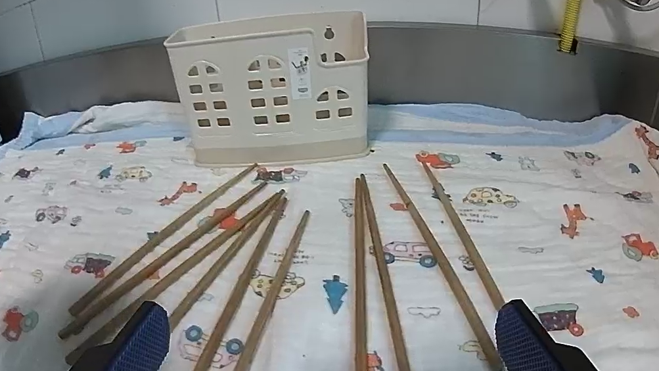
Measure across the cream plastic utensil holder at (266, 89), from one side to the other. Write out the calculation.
Real size ~ 15.6 cm
Edge pixels: (263, 17), (277, 163)
Apparent size = sqrt((277 - 263)**2 + (163 - 17)**2) = 147 px
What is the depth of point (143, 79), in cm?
51.0
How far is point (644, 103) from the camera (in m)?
0.453
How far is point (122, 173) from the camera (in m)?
0.430
